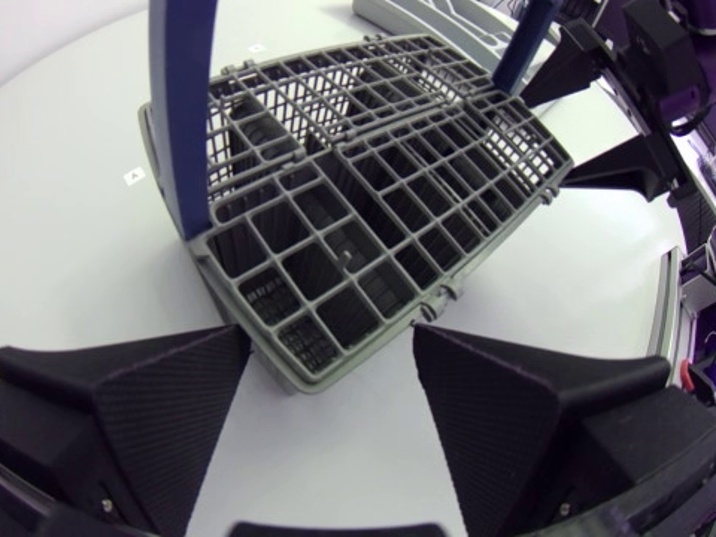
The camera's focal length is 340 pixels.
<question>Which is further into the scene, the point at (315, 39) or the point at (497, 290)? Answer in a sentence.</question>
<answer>The point at (315, 39) is the farther one.</answer>
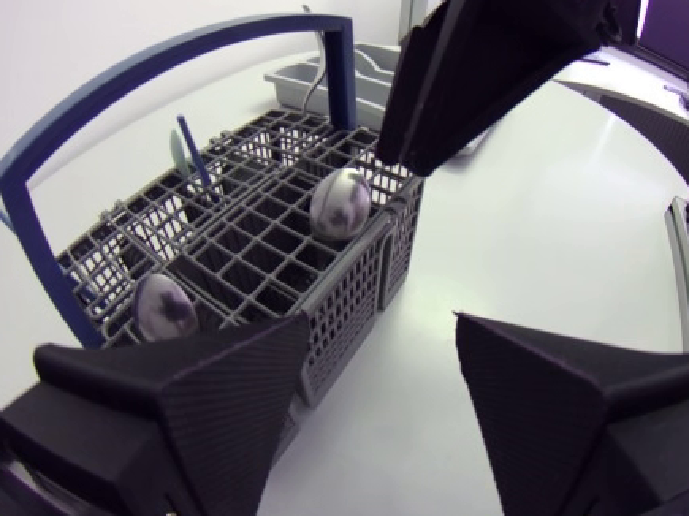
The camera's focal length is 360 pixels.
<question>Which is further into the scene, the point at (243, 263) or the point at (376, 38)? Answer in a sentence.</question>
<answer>The point at (376, 38) is the farther one.</answer>
